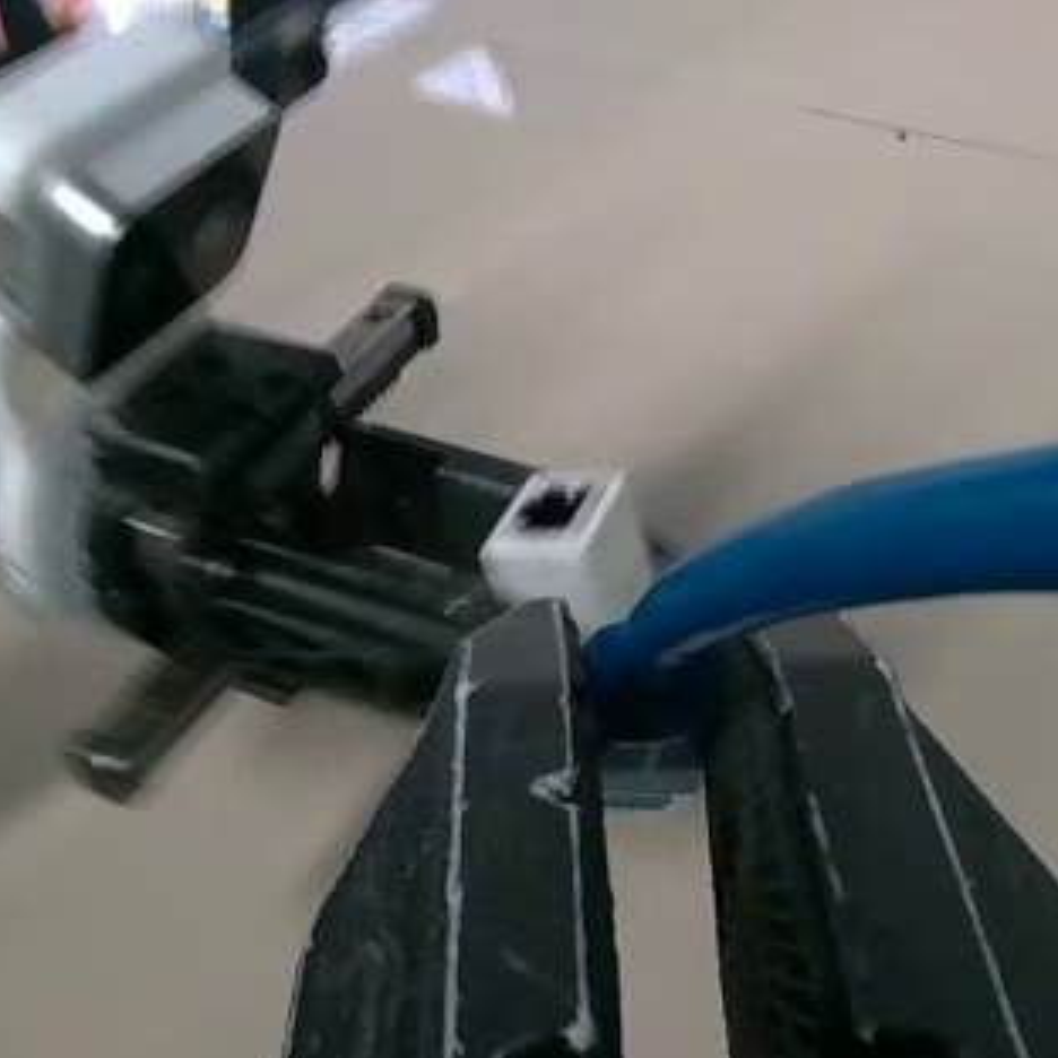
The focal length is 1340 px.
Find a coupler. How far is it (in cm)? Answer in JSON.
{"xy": [561, 540], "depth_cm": 20.4}
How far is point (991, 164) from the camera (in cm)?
33.5
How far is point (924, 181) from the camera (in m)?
0.341
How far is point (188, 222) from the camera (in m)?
0.208
